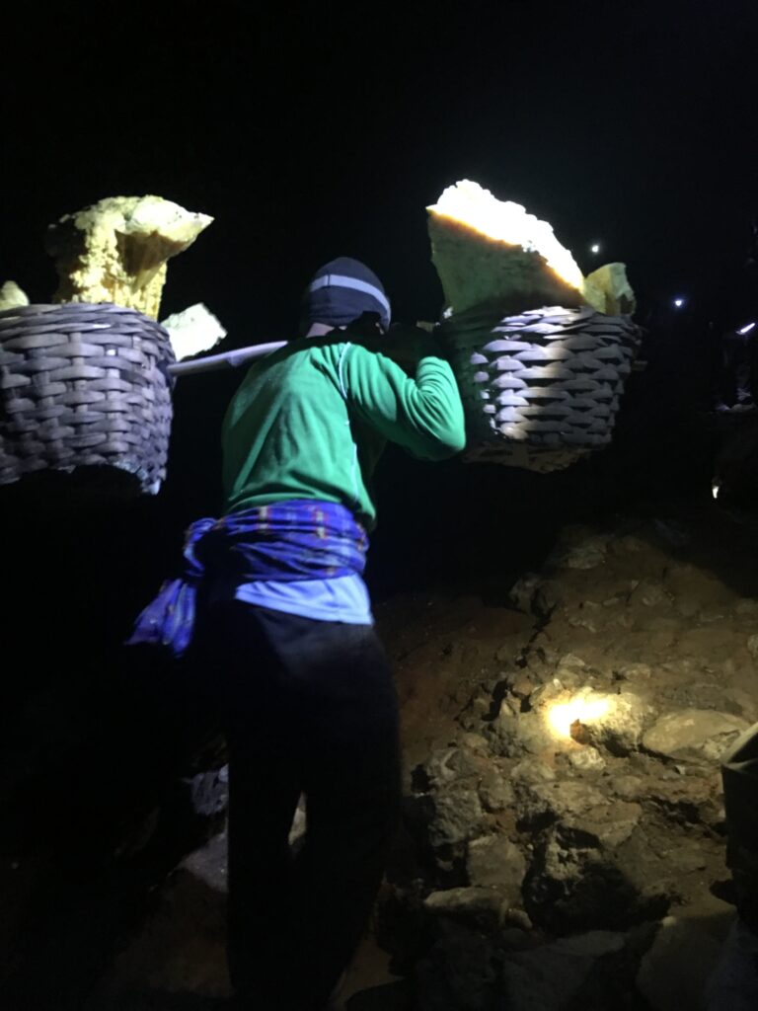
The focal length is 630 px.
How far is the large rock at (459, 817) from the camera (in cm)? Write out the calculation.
Edges: (456, 788), (455, 845)
Actual size ≈ 20.5 cm
Apparent size = √((456 − 455)² + (845 − 788)²) = 57 px
Distance = focal length × actual size / apparent size = 630 × 20.5 / 57 = 226.6 cm
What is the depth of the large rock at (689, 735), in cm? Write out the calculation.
Edges: (644, 732), (743, 734)
Actual size ≈ 36.3 cm
Apparent size = √((743 − 644)² + (734 − 732)²) = 99 px
Distance = focal length × actual size / apparent size = 630 × 36.3 / 99 = 231.0 cm
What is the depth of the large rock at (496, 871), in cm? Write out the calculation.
Edges: (502, 835), (502, 894)
Actual size ≈ 19.8 cm
Apparent size = 894 − 835 = 59 px
Distance = focal length × actual size / apparent size = 630 × 19.8 / 59 = 211.4 cm
